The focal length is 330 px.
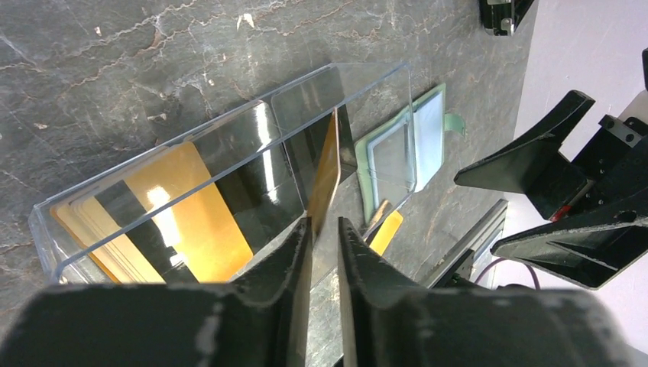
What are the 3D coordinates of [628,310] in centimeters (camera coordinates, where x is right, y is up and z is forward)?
(58.6, -24.5, 64.4)

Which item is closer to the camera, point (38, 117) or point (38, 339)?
point (38, 339)

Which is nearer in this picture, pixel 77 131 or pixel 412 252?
pixel 77 131

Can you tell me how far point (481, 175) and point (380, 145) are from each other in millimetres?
95

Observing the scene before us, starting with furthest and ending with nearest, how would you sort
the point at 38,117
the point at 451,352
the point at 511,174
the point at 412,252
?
the point at 412,252
the point at 511,174
the point at 38,117
the point at 451,352

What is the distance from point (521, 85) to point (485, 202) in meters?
0.225

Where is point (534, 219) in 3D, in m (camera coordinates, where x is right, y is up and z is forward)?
(0.449, -0.076, 0.721)

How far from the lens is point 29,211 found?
0.445 ft

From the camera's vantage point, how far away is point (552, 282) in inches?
27.32

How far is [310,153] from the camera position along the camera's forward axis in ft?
0.766

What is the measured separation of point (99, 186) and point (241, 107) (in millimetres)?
84

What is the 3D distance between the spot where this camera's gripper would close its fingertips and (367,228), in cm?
17.9

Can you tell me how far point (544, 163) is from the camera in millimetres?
297

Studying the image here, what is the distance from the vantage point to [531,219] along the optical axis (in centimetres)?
72.5

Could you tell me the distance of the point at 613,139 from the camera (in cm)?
25.8

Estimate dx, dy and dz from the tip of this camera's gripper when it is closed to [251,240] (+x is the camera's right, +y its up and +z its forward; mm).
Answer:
(-48, -17, 61)

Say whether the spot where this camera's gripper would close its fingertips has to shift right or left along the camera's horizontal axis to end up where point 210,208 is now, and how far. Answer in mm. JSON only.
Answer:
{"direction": "left", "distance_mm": 64}

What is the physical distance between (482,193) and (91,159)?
0.580 metres

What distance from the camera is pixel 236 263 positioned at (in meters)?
0.204

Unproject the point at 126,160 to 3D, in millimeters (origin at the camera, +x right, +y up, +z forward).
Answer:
(-97, 12, 157)

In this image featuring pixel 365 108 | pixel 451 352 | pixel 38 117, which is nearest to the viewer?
pixel 451 352

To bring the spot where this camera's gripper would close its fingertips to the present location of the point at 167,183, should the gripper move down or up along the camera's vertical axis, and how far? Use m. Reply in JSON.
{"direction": "up", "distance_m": 0.019}

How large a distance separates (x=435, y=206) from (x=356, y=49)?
0.864 ft

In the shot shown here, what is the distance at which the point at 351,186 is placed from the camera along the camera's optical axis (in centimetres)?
29.5

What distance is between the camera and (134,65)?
0.491 ft

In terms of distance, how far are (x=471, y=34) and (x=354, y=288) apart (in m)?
0.415

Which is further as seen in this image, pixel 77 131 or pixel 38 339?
pixel 77 131
